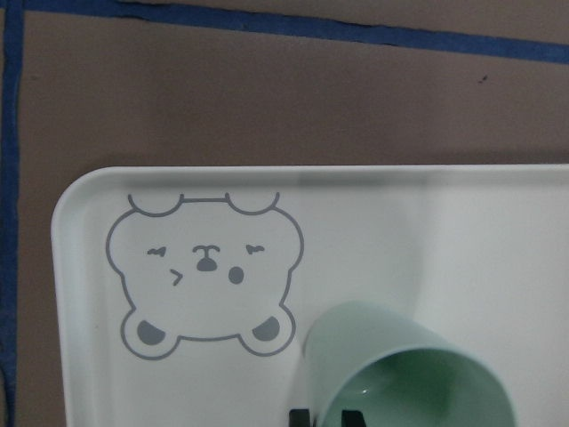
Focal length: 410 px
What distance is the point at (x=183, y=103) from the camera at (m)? about 0.209 m
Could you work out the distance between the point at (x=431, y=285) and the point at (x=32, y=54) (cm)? about 23.8 cm
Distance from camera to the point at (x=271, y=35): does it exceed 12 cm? yep
